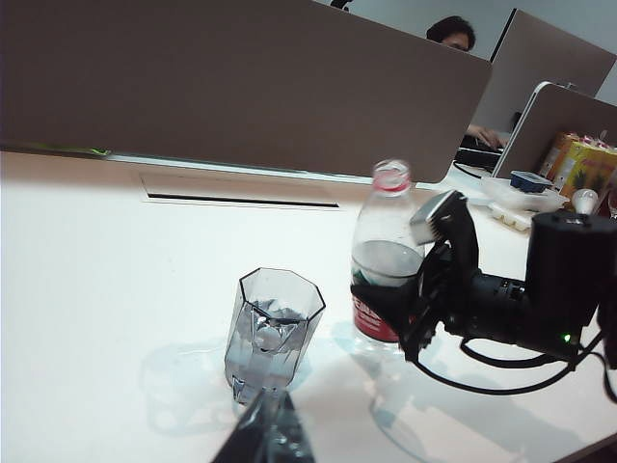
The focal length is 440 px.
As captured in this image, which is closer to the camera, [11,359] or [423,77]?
[11,359]

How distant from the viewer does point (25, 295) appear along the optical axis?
450 mm

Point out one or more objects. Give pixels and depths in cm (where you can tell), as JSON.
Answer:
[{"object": "mug", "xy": [273, 328], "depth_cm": 36.3}, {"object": "bottle", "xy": [385, 241], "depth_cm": 41.6}, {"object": "person", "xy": [452, 32]}]

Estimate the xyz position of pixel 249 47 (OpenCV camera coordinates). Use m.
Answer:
(-0.119, -0.327, 0.777)

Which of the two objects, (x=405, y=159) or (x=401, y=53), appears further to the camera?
(x=405, y=159)

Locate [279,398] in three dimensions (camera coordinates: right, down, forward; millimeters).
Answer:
(-36, 161, 425)

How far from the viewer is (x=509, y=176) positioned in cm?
126.4

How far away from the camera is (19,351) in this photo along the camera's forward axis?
390mm

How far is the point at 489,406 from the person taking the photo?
50.3cm

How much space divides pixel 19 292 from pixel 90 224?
161 mm

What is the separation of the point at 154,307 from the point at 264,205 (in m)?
0.353

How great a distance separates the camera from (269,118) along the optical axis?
2.861 ft

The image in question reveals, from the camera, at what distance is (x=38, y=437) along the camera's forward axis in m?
0.329

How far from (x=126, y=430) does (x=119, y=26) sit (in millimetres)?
596

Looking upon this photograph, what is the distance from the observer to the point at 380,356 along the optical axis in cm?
52.5

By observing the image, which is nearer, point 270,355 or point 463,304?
point 270,355

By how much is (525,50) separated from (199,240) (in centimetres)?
131.2

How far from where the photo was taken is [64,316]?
440mm
